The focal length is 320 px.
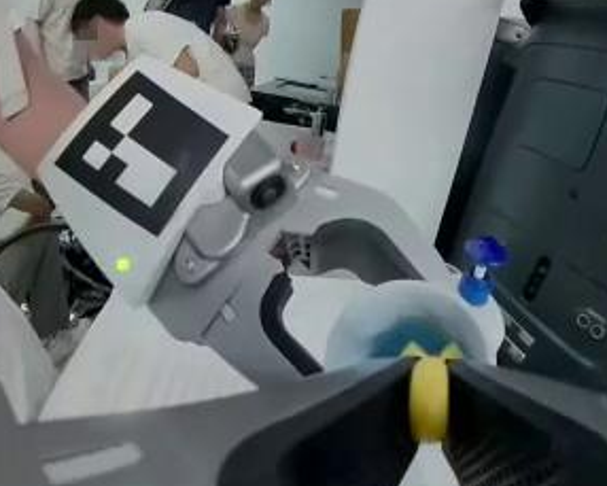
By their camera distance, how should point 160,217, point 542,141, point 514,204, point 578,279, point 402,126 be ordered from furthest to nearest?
point 402,126
point 514,204
point 542,141
point 578,279
point 160,217

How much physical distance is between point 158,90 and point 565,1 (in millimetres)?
527

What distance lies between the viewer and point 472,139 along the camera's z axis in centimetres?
58.8

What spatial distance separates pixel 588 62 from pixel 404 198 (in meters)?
0.41

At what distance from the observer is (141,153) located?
13.0cm

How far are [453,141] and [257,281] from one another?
1.696 feet

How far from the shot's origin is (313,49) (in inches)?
122.25

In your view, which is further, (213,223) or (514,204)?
(514,204)

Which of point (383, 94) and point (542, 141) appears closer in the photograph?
point (542, 141)

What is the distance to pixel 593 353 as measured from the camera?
31.7cm

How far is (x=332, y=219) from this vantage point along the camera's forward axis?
16.5 centimetres

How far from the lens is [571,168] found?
0.33 m

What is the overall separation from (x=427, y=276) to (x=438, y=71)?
467 millimetres

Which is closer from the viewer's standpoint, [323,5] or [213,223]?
[213,223]

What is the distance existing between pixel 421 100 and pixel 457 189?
9.36 inches

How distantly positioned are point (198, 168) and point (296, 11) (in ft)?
11.98

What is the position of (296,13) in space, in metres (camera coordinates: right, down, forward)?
(-0.242, -2.330, 2.957)

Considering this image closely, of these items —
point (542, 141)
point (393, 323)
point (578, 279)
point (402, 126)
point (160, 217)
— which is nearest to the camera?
point (160, 217)

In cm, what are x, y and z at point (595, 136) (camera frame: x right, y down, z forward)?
(37.8, -13.9, 28.8)

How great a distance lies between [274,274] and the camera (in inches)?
6.26

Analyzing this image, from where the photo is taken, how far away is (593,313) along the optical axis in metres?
0.32

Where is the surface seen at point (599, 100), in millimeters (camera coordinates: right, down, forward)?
(380, -190, 273)

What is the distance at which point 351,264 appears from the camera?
7.45 inches
